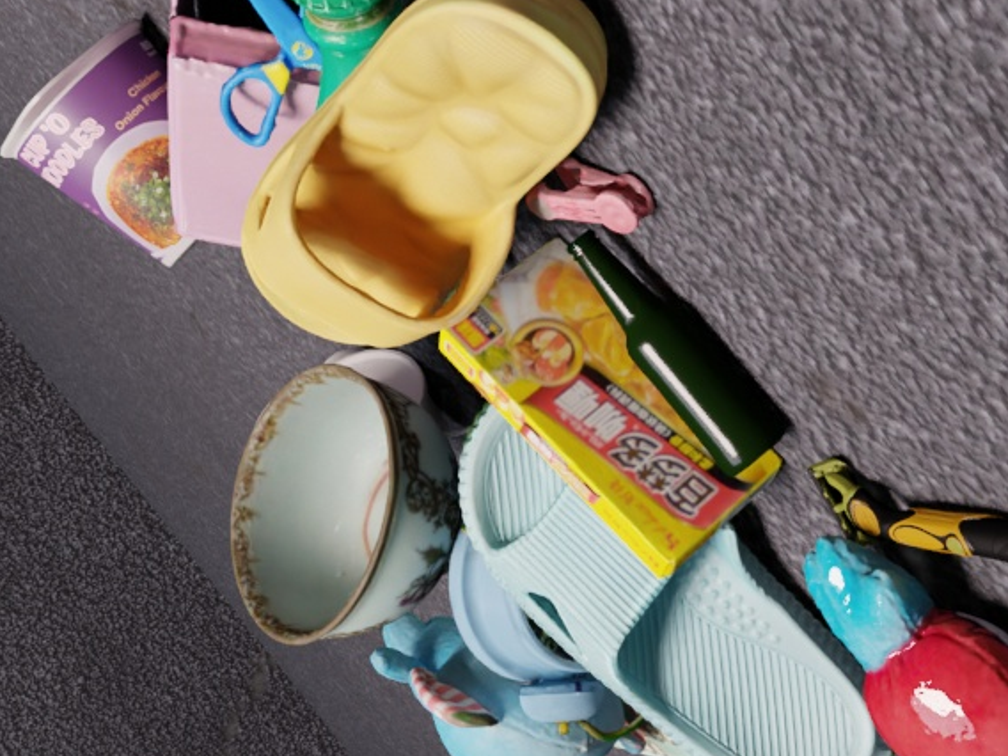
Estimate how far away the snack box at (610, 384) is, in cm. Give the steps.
Endpoints: (502, 274), (737, 513)
True size ≈ 15.2 cm
Size in the image = √((737 − 502)² + (513 − 274)²) = 335 px
Focal length ≈ 1630 px
Depth = focal length × true size / size in the image = 1630 × 15.2 / 335 = 74.0 cm
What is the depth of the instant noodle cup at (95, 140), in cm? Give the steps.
Endpoints: (10, 127), (188, 246)
True size ≈ 13.6 cm
Size in the image = √((188 − 10)² + (246 − 127)²) = 214 px
Depth = focal length × true size / size in the image = 1630 × 13.6 / 214 = 103.6 cm
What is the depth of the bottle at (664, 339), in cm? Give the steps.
Endpoints: (578, 234), (762, 454)
True size ≈ 12.4 cm
Size in the image = √((762 − 578)² + (454 − 234)²) = 287 px
Depth = focal length × true size / size in the image = 1630 × 12.4 / 287 = 70.4 cm
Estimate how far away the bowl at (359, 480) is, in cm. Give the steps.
Endpoints: (358, 351), (358, 633)
True size ≈ 16.4 cm
Size in the image = 633 − 351 = 282 px
Depth = focal length × true size / size in the image = 1630 × 16.4 / 282 = 94.8 cm
